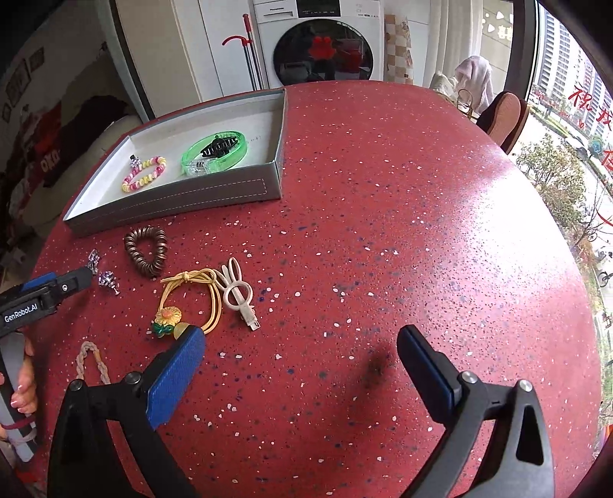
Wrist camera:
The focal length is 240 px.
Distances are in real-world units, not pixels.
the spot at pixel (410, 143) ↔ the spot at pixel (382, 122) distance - 0.060 metres
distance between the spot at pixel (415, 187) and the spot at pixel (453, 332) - 0.128 metres
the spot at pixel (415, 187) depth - 0.183 metres
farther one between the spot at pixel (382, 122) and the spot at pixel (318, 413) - the spot at pixel (382, 122)
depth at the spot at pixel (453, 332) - 0.116 metres
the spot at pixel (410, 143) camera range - 0.223 metres
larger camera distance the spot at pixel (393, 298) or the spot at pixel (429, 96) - the spot at pixel (429, 96)
